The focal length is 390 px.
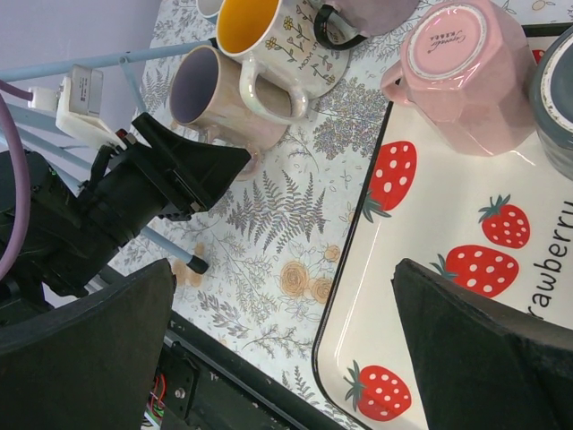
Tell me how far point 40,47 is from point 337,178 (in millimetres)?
561

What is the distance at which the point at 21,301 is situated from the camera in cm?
28.4

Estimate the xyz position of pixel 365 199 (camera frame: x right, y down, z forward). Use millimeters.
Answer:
(75, -15, 370)

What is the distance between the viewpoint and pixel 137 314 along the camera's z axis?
0.112 meters

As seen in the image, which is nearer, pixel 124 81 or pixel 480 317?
pixel 480 317

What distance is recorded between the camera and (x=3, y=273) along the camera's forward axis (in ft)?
0.848

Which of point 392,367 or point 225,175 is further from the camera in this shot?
point 225,175

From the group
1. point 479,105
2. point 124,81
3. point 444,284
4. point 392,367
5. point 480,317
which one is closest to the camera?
point 480,317

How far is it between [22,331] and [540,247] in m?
0.317

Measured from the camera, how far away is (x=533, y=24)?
0.300 meters

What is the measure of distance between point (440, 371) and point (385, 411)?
27.0 centimetres

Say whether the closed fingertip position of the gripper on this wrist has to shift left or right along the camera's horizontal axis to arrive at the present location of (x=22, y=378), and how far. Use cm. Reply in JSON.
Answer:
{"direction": "left", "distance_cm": 4.3}

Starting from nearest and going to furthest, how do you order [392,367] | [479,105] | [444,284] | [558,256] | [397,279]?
[444,284] < [397,279] < [479,105] < [558,256] < [392,367]

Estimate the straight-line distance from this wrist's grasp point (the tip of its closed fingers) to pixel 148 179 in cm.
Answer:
22.3

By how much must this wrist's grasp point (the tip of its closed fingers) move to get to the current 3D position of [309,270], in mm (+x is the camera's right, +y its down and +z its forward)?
(26, 39, 269)

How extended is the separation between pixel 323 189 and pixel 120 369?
338 millimetres

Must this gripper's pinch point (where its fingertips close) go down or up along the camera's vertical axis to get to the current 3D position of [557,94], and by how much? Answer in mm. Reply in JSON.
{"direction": "up", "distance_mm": 87}

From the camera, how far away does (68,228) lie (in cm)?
27.8

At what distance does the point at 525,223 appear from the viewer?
29.2 cm

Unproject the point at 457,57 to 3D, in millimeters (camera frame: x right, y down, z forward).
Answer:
(101, -94, 230)

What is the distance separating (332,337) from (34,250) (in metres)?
0.265

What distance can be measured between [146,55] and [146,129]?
23.9cm

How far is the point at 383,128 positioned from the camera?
366mm

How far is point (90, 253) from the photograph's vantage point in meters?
0.307

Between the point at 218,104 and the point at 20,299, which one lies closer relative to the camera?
the point at 20,299

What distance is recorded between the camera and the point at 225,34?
1.253ft

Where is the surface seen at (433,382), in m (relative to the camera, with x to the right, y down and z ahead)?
(0.042, 0.048, 0.109)
